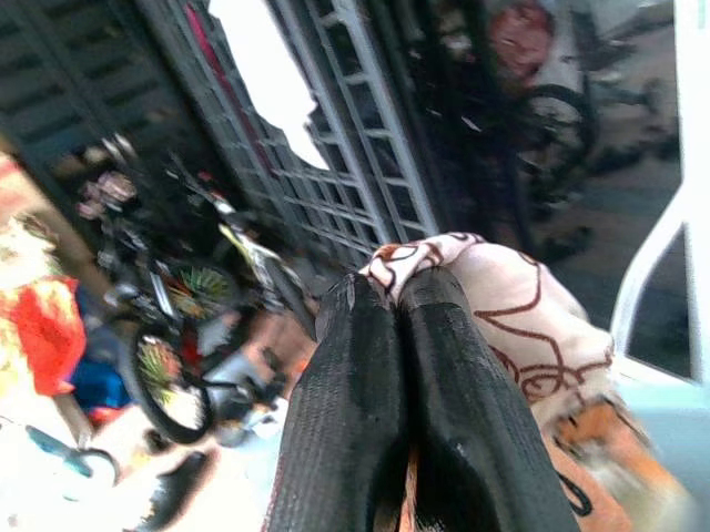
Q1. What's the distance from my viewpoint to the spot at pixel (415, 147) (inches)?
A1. 39.7 in

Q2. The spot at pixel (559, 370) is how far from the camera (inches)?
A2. 4.3 in

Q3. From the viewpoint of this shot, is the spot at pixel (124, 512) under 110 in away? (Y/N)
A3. Y

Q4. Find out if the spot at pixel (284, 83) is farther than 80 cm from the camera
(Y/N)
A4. Y

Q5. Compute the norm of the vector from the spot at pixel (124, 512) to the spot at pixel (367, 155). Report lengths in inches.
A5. 48.6 in

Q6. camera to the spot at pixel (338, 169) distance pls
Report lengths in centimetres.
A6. 127.5 cm

